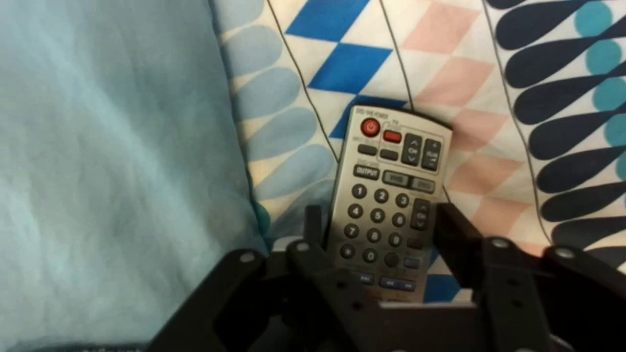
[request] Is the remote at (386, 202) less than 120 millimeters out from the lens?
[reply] no
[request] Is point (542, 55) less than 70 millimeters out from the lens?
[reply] no
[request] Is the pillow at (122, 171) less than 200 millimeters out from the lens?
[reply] yes
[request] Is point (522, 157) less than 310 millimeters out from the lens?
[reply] yes
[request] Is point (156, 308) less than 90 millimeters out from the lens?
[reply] no
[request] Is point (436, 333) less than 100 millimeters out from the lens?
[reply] yes
